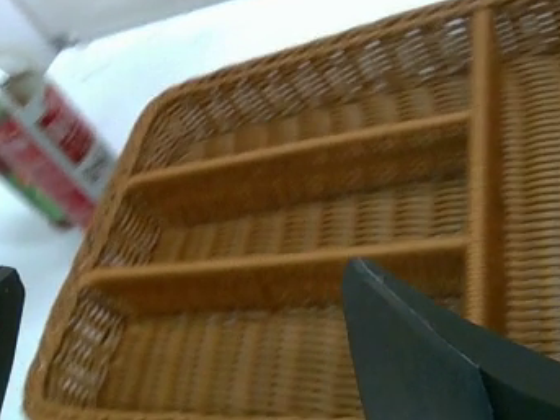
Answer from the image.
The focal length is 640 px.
> how far ahead along the gripper direction is the wicker tray at [222, 245]
Tell me briefly.
The approach depth from the fingertips to the wicker tray at [222, 245] is about 0.189 meters.
> In which lateral direction, left or right, does the wicker tray at [222, 245] sit relative to the gripper? Tell me briefly.
Horizontally, the wicker tray at [222, 245] is offset from the gripper to the right.
